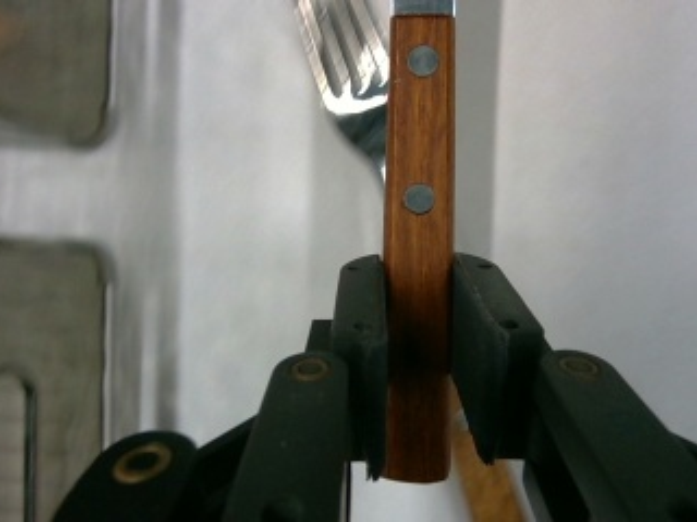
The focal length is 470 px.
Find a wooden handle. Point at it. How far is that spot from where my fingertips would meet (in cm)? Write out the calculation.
Where the fingertips would meet: at (416, 292), depth ≈ 11.4 cm
Wooden handle: at (419, 116), depth ≈ 8.5 cm
Forward = object depth − fingertip depth = 8.5 − 11.4 = -2.9 cm
Right of the fingertips ≈ -0.2 cm
Down from the fingertips ≈ -3.4 cm
Distance = √(forward² + right² + down²) = √((-2.9)² + (-0.2)² + (-3.4)²) = 4.5 cm
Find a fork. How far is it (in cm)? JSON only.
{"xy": [340, 29], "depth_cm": 14.6}
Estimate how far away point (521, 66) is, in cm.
14.0
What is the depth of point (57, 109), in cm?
13.4
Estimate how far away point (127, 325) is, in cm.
15.5
